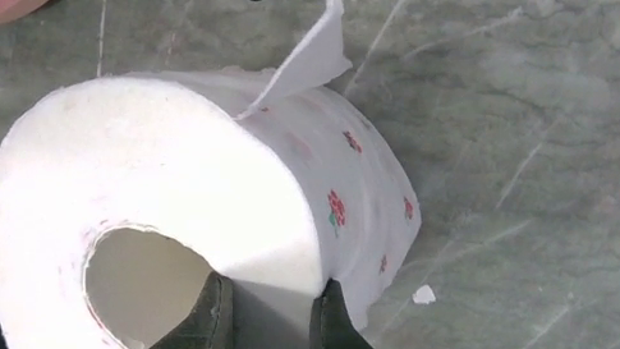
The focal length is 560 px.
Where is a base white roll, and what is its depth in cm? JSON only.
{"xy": [169, 175], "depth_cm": 13.2}
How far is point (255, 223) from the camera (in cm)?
13.0
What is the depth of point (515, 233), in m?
0.227
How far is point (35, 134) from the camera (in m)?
0.137
